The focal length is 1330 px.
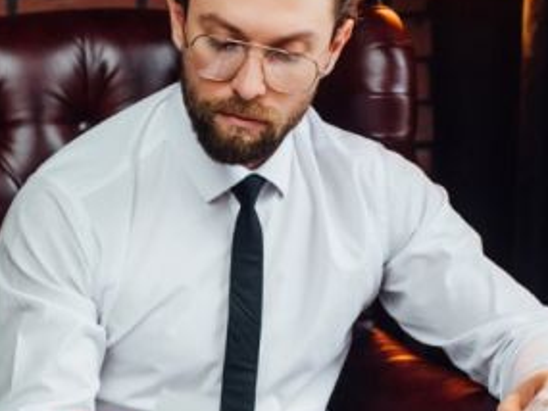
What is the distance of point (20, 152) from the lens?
1795 mm

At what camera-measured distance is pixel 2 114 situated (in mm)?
1796

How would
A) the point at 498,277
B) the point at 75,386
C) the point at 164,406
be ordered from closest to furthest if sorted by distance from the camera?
1. the point at 164,406
2. the point at 75,386
3. the point at 498,277

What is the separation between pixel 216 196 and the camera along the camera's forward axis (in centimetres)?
154

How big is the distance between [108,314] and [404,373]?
0.37 m

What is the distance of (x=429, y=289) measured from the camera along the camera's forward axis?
1647 mm

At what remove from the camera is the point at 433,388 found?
1.54 meters

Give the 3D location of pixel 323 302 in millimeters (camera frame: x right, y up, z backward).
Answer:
(58, -114, -1576)

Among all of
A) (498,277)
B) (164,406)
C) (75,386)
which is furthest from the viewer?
(498,277)

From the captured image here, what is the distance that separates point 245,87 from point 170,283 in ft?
0.77

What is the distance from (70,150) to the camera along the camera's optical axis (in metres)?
1.58

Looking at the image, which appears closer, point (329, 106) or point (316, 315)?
point (316, 315)

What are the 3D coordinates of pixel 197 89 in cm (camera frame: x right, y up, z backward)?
(-9, 13, -148)

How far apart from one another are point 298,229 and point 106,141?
0.25 metres

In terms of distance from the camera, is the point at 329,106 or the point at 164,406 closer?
the point at 164,406

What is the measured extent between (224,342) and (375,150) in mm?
360

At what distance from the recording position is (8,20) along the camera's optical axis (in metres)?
1.83

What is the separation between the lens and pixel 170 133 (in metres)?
1.57

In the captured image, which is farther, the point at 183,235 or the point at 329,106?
the point at 329,106

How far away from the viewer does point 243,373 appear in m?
1.49

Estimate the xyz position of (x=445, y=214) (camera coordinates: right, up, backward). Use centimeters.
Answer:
(21, -1, -169)

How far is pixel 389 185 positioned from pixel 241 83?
1.02 feet

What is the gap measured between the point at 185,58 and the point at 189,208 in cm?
17
